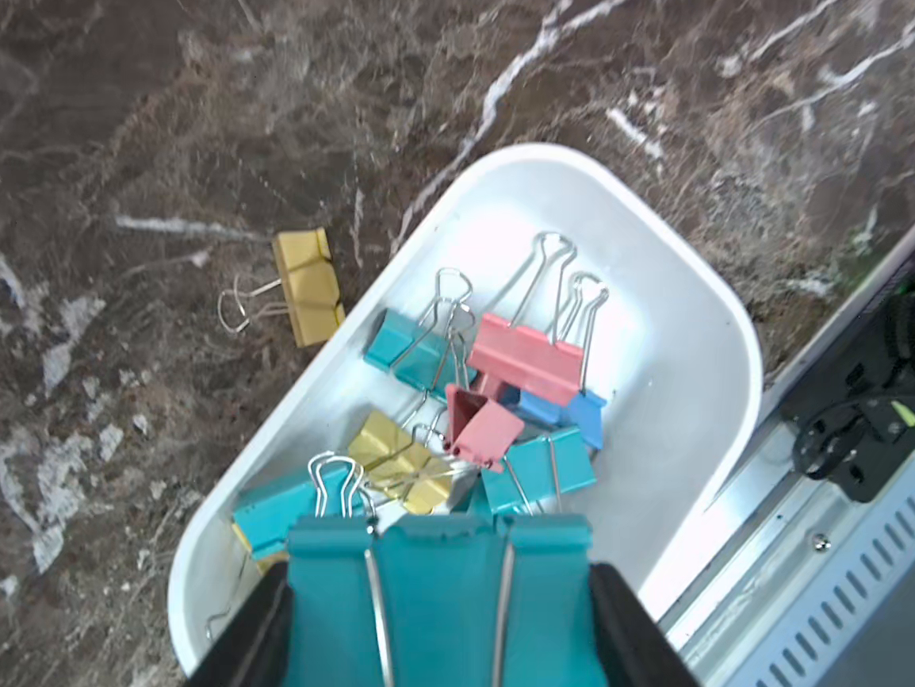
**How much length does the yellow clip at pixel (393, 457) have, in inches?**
Roughly 2.0 in.

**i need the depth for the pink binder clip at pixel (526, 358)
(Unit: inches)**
Roughly 9.7 in.

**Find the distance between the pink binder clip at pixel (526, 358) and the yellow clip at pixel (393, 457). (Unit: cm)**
Roughly 7.5 cm.

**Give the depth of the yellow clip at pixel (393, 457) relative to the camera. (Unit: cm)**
Roughly 24.8 cm.

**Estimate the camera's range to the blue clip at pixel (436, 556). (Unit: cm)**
Roughly 8.0 cm.

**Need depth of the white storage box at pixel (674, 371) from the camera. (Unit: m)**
Roughly 0.276 m.

